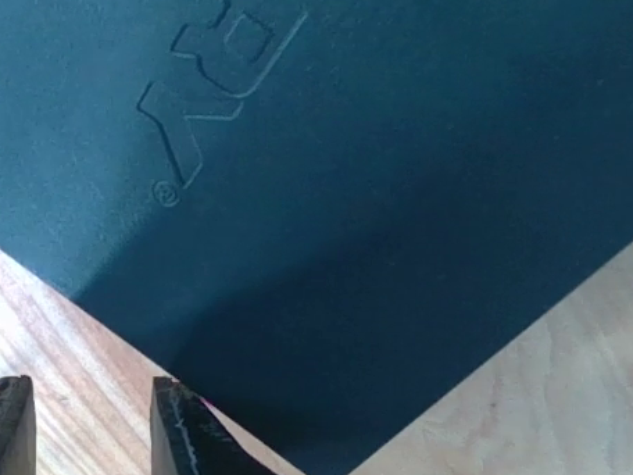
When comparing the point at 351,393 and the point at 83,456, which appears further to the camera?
the point at 83,456

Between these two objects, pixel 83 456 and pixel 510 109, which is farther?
pixel 83 456

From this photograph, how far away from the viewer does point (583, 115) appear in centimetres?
10.3

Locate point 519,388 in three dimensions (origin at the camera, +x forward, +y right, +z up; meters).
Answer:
(0.152, 0.031, -0.024)

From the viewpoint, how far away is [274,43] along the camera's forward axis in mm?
107

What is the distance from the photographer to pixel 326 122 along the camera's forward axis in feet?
0.360

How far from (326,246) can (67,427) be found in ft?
0.302

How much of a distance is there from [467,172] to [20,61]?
5.7 centimetres

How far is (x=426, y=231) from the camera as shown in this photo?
114 mm

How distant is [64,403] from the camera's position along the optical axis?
17.9 cm

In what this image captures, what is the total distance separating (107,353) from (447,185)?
85mm

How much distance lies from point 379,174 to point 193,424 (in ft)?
0.129

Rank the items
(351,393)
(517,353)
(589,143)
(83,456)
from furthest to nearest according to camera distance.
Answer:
(83,456), (517,353), (351,393), (589,143)

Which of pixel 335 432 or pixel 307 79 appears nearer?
pixel 307 79

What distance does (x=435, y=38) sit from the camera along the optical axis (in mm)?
102

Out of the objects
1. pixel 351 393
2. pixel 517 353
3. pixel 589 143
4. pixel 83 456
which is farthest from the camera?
pixel 83 456

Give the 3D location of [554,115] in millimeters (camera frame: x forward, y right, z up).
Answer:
(104, 24, 13)

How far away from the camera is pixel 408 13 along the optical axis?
10.2cm

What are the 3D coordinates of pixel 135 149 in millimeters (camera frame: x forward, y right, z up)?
(117, -24, 12)

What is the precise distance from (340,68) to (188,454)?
0.048 m

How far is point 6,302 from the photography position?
169mm

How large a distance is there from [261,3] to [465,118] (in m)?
0.026

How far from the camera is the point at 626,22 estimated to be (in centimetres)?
9.8
